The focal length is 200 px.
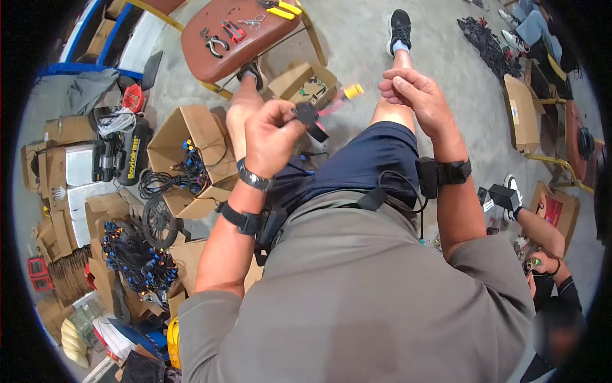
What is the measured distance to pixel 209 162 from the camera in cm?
64.5

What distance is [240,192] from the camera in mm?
276

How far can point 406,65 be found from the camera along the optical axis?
1.794 ft

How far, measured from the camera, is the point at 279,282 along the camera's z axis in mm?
208

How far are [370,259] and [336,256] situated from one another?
40 mm

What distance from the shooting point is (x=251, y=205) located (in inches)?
11.06

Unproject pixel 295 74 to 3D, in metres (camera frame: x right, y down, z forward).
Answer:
(-0.065, -0.499, 0.704)

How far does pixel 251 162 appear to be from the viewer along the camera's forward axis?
265 millimetres

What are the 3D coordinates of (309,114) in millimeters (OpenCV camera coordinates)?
(-2, -106, 244)

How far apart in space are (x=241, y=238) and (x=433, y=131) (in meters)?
0.345

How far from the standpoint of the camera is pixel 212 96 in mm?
912

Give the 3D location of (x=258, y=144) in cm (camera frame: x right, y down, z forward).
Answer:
(-7.1, -6.8, 25.2)

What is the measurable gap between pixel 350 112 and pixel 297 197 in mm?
566

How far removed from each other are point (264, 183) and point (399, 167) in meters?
0.296

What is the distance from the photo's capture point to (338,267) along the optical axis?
195mm

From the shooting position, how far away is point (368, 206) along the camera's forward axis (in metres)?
0.327
